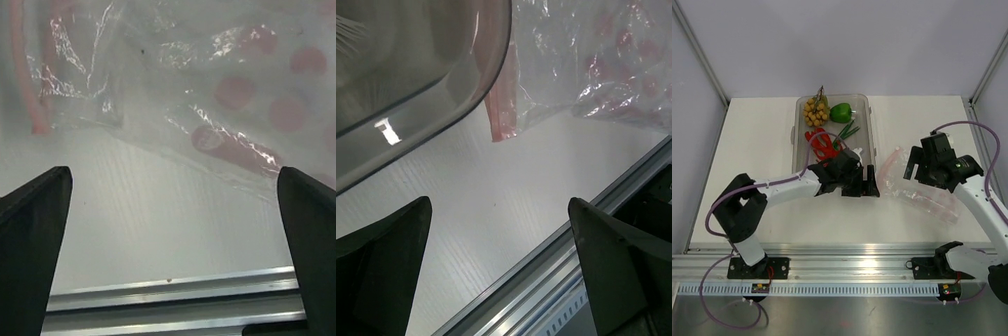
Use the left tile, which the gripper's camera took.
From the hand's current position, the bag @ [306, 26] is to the right.
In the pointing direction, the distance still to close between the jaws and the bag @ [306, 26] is 15 centimeters.
